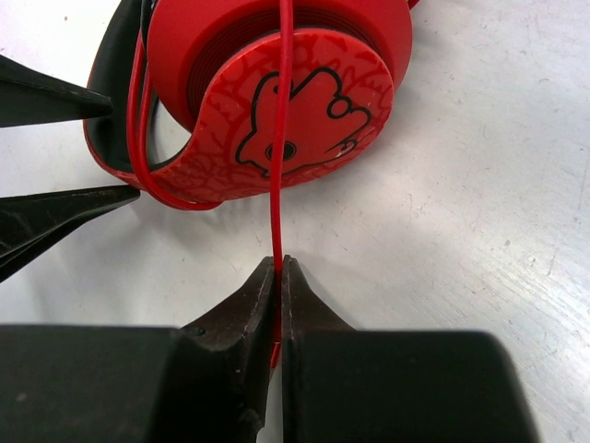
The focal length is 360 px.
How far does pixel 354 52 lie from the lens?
0.293 ft

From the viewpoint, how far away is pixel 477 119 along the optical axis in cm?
13.4

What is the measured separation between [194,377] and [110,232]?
204 mm

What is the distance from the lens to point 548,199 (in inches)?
4.59

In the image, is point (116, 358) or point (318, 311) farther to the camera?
point (318, 311)

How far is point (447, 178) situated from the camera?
0.437 feet

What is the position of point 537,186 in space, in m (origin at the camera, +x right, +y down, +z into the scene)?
(0.081, -0.013, 0.119)

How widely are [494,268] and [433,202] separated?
31mm

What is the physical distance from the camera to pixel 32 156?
290 mm

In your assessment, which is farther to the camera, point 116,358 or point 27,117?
point 27,117

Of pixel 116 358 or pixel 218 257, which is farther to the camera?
pixel 218 257

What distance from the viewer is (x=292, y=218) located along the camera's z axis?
0.160 m

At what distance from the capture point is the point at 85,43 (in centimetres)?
29.9

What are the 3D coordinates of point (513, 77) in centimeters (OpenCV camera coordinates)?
(8.1, -5.5, 13.2)

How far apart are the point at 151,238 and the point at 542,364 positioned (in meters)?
0.182

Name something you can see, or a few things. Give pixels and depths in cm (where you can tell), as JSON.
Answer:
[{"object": "printed earcup", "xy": [318, 125], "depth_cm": 10.8}, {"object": "cord", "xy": [277, 185]}]

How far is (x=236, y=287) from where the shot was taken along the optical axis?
0.538ft

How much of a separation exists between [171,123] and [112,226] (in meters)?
0.072
